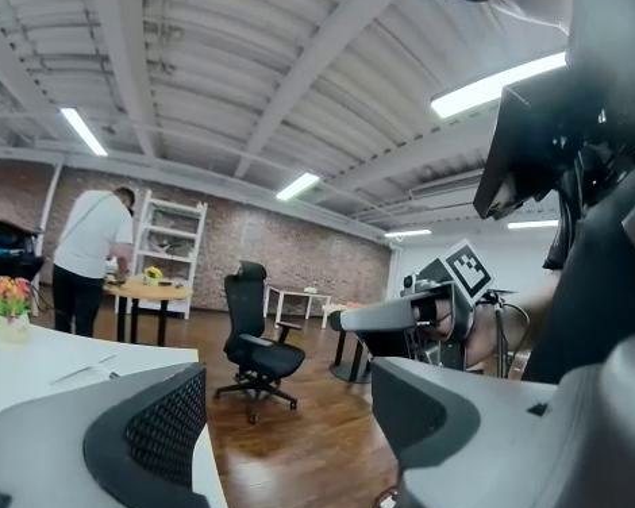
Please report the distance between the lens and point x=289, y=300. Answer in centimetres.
Roughly 463 centimetres from the viewpoint.
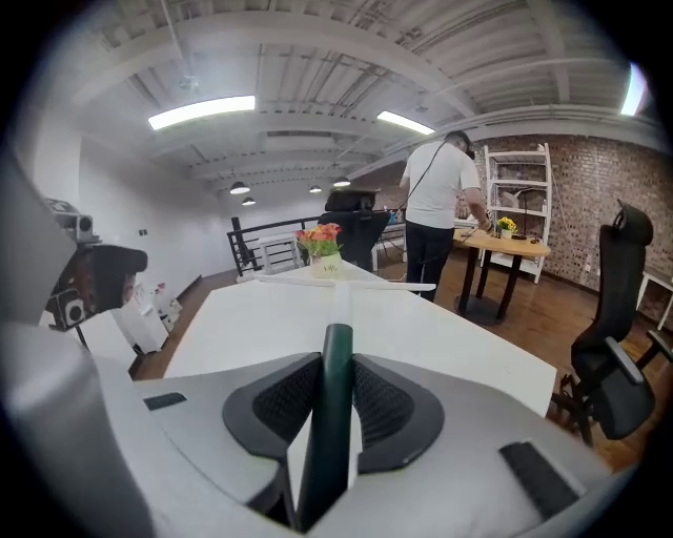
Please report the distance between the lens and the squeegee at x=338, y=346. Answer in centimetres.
Roughly 11 centimetres from the viewpoint.
